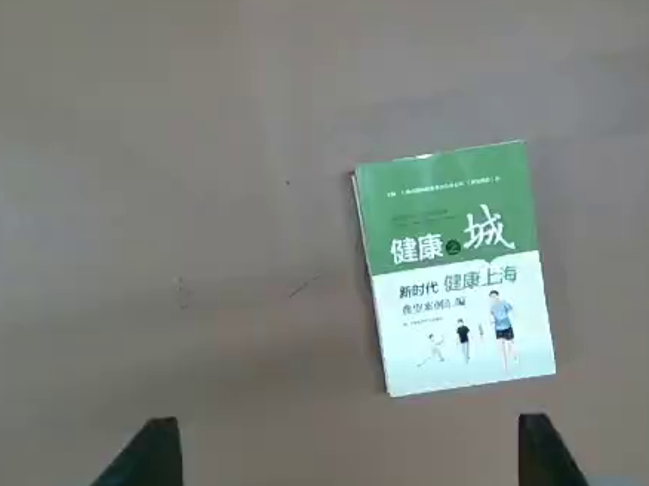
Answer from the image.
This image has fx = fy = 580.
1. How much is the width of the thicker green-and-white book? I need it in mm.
174 millimeters
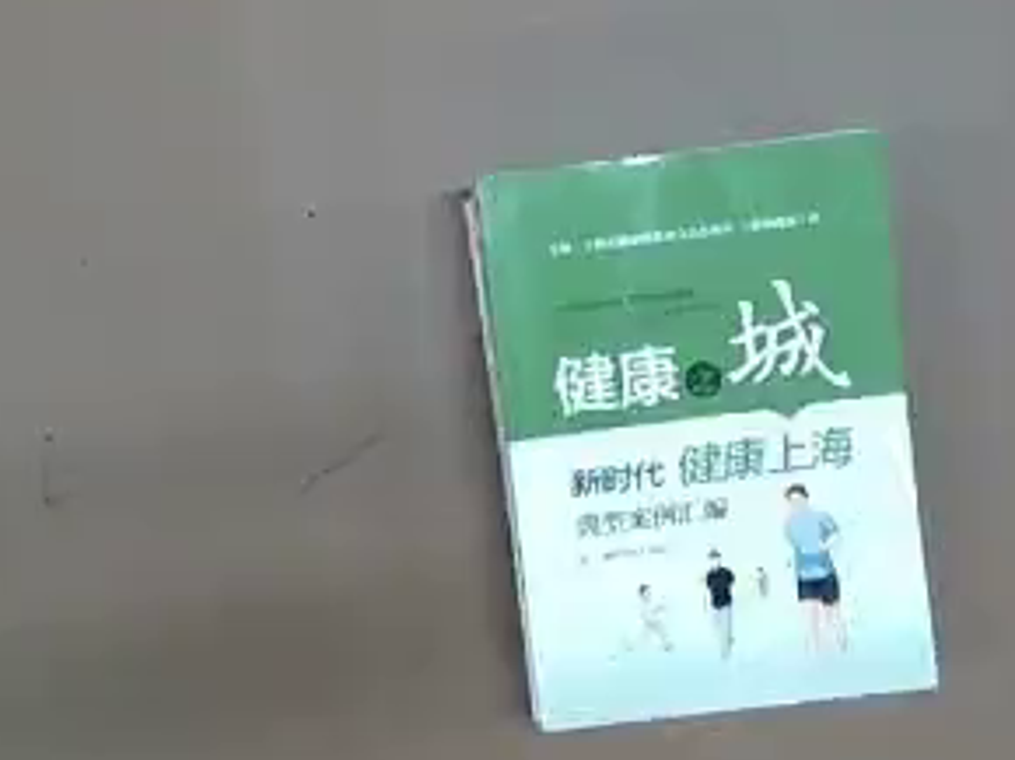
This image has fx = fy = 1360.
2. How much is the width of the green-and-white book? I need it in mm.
175 millimeters
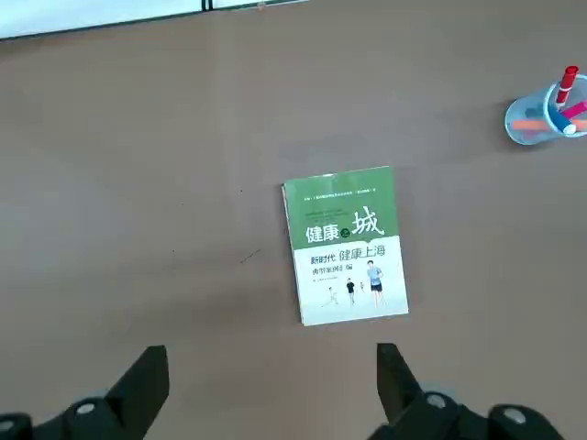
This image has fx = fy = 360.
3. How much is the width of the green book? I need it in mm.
175 millimeters
